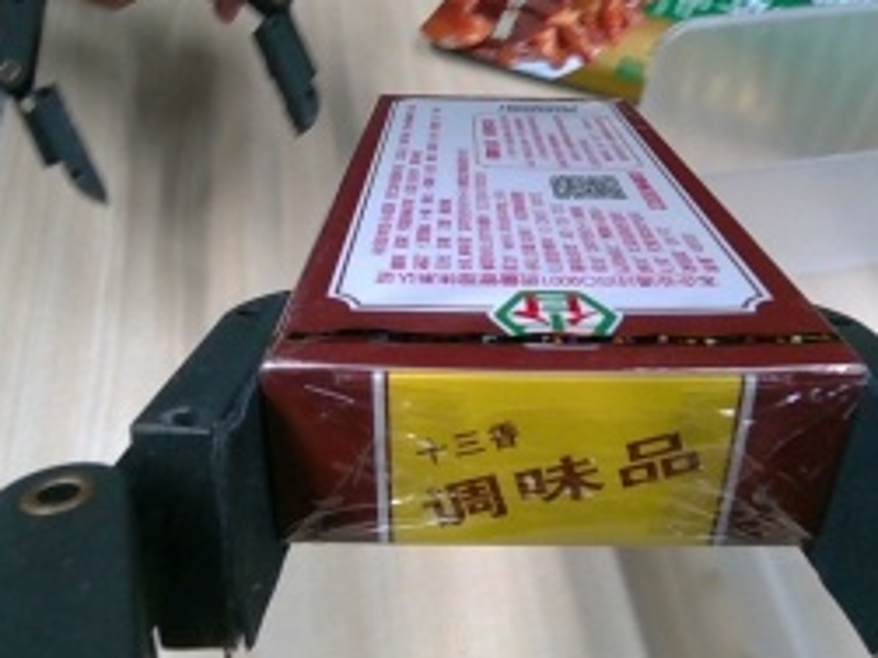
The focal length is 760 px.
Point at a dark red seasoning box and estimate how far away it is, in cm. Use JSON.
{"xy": [557, 376], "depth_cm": 7.2}
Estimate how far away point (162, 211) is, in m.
0.31
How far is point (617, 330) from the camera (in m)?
0.08
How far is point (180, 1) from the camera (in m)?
0.40
